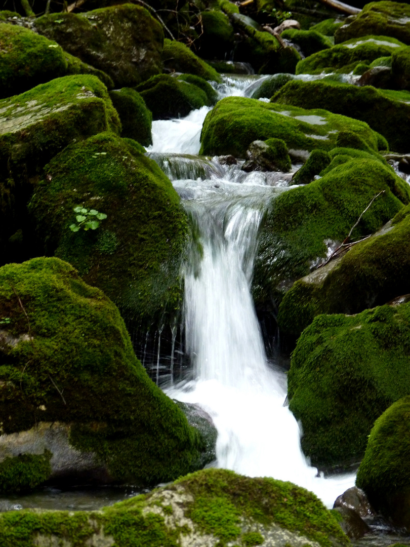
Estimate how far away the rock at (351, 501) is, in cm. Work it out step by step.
Opposite edges: (335, 500), (374, 513)
Actual size ≈ 15.0 cm
Size in the image = √((374 - 335)² + (513 - 500)²) = 41 px
Focal length ≈ 2710 px
Depth = focal length · actual size / size in the image = 2710 · 15.0 / 41 = 991.5 cm
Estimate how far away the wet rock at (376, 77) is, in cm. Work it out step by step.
Opposite edges: (357, 82), (391, 82)
Actual size ≈ 18.2 cm
Size in the image = 391 - 357 = 34 px
Depth = focal length · actual size / size in the image = 2710 · 18.2 / 34 = 1450.6 cm
